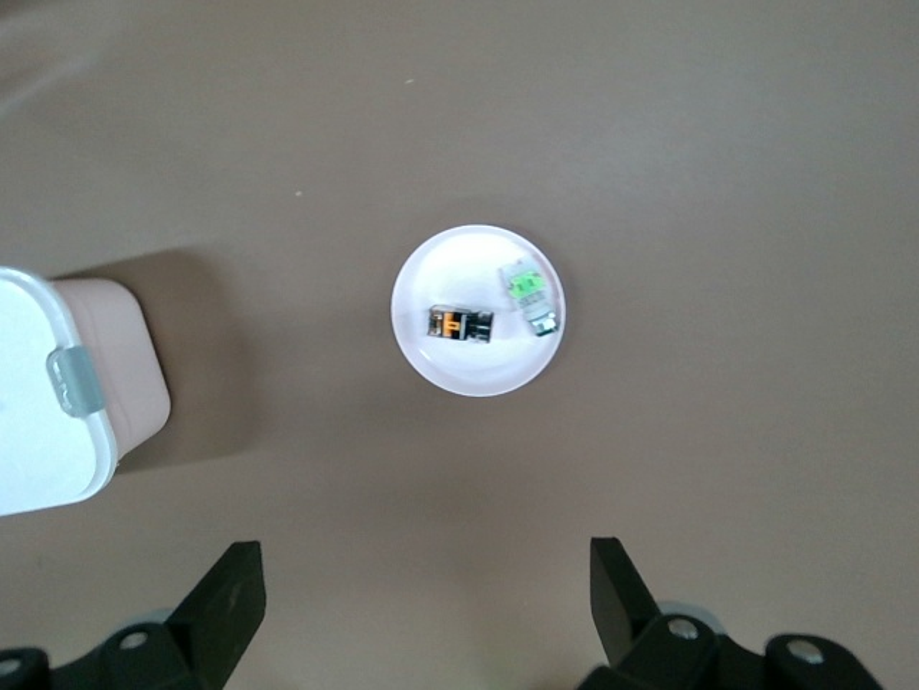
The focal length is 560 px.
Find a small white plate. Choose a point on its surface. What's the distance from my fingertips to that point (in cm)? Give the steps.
Where the fingertips would meet: pixel (426, 549), depth ~ 16.4 cm
Small white plate: pixel (454, 269), depth ~ 59.6 cm
Ahead = object depth - fingertip depth = 59.6 - 16.4 = 43.2 cm
Right of the fingertips ~ 0.2 cm
Down from the fingertips ~ -14.3 cm
Straight-line distance = sqrt(ahead**2 + right**2 + down**2) = sqrt(43.2**2 + 0.2**2 + (-14.3)**2) = 45.5 cm
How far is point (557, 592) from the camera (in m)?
0.674
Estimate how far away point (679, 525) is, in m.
0.635
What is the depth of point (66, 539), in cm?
75.2
